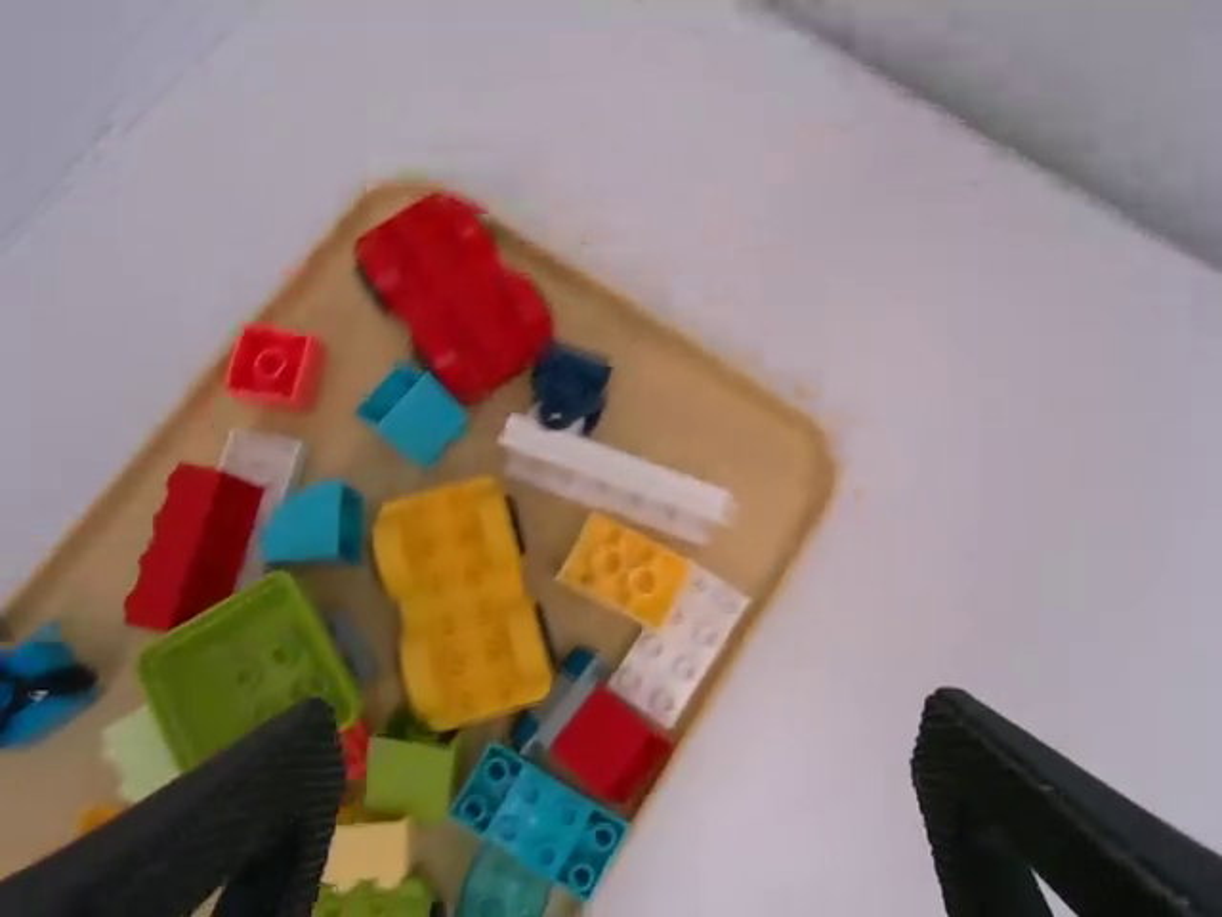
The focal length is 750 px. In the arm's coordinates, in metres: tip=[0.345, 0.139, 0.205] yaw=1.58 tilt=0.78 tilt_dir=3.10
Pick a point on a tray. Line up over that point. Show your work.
Tray: at (749, 449)
Spot straight below the gripper: (605, 721)
Offset right in the picture ≈ 0.068 m
Offset up in the picture ≈ 0.120 m
Picture right, in the arm's axes = (cos(yaw), sin(yaw)) = (cos(1.58), sin(1.58)) = (-0.009, 1.000)
Picture up, in the arm's axes = (-sin(yaw), cos(yaw)) = (-1.000, -0.009)
Move = offset right × picture right + offset up × picture up = 0.068 × (-0.009, 1.000) + 0.120 × (-1.000, -0.009) = (-0.121, 0.067) m
Goal = tip + move = (0.345, 0.139) + (-0.121, 0.067) = (0.224, 0.206) m
Length of the move = √((-0.121)² + 0.067²) = 0.138 m
Lined up to begin with (within 0.02 m)? 0.138 ≥ 0.02, so no
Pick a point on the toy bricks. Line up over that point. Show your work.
Toy bricks: at (457, 593)
Spot straight below the gripper: (605, 721)
Offset right in the picture ≈ -0.061 m
Offset up in the picture ≈ 0.052 m
Picture right, in the arm's axes = (cos(yaw), sin(yaw)) = (cos(1.58), sin(1.58)) = (-0.009, 1.000)
Picture up, in the arm's axes = (-sin(yaw), cos(yaw)) = (-1.000, -0.009)
Move = offset right × picture right + offset up × picture up = -0.061 × (-0.009, 1.000) + 0.052 × (-1.000, -0.009) = (-0.051, -0.061) m
Goal = tip + move = (0.345, 0.139) + (-0.051, -0.061) = (0.294, 0.078) m
Length of the move = √((-0.051)² + (-0.061)²) = 0.080 m
Lined up to begin with (within 0.02 m)? 0.080 ≥ 0.02, so no
